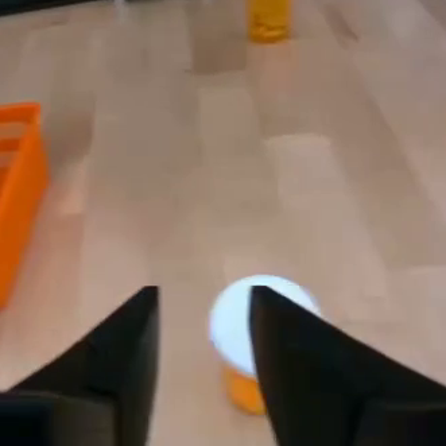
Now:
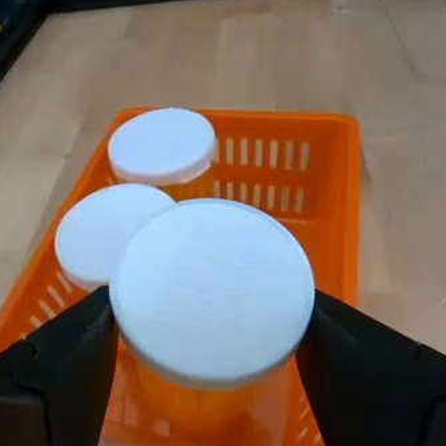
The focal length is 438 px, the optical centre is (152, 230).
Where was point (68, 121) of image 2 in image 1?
out of view
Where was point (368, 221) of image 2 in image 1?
[80, 171]
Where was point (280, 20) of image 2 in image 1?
[70, 31]
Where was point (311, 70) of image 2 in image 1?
[79, 70]
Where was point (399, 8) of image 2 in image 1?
[153, 16]
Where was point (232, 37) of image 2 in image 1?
[32, 46]
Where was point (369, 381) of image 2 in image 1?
on the gripper
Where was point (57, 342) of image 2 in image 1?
on the gripper
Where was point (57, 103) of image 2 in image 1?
out of view
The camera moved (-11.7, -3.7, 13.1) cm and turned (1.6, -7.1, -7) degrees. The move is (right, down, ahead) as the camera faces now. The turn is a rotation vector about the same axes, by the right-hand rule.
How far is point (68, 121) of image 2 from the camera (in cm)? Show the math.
Match in image 1: out of view, so can't triangulate
Depth ≈ 32.8 cm
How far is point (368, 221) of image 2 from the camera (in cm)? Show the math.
Match in image 1: (80, 171)
Lens distortion: small
Corrected for the turn = (80, 171) rotated by (-1.6, 7.1, 7) degrees = (142, 179)
Parallax in x = 142 − 368 = -226 px
Pixels from centre = 142 − 152 = -10 px
Depth = (focal length × move right − pixels from centre × move ahead) ÷ parallax = (438 × (-11.7) − (-10) × 13.1) ÷ (-226) = (-5124.6 − (-131)) ÷ (-226) = -4993.6 ÷ (-226) = 22.1 cm
